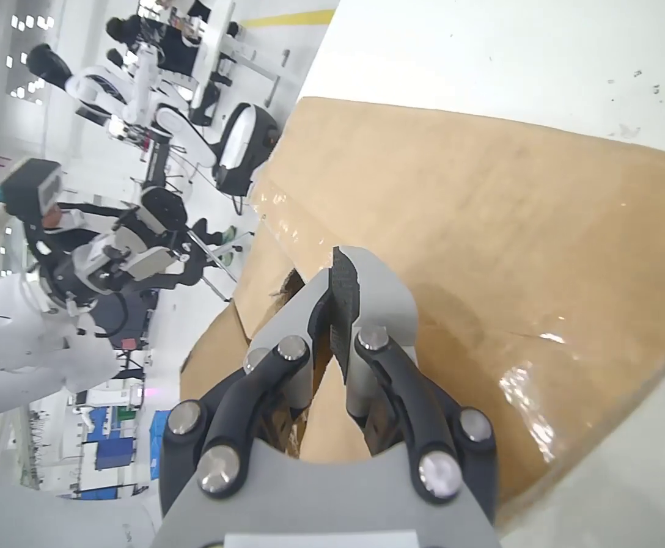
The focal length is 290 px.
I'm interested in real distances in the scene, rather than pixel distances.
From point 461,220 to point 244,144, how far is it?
7.369 ft

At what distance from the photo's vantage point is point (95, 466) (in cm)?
421.3

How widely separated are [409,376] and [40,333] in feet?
1.359

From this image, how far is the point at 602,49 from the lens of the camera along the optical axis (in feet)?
0.666

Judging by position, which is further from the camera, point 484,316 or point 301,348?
point 484,316

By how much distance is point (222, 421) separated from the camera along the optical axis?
66 millimetres

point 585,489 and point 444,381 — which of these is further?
point 585,489

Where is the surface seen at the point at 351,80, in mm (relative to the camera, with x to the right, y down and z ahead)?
(30, -333, 490)

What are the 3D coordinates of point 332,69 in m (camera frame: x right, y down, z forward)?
(-0.003, -0.396, 0.551)

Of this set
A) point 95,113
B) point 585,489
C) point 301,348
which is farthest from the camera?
point 95,113

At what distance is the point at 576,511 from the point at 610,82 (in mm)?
321

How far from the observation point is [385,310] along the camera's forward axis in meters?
0.094

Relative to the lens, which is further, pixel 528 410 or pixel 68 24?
pixel 68 24

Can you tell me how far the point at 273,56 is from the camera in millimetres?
2623

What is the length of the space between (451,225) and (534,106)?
0.215 metres

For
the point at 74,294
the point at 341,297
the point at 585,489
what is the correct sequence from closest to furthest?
the point at 341,297
the point at 585,489
the point at 74,294

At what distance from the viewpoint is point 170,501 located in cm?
5.7

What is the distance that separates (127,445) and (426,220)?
599.2 centimetres

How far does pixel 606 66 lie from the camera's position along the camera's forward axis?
0.660 ft

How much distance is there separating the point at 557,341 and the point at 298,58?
267.5 cm

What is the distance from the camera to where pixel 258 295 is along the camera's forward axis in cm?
26.7

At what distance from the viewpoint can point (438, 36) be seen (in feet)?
1.127

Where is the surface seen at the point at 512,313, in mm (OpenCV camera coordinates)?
(66, 14, 105)
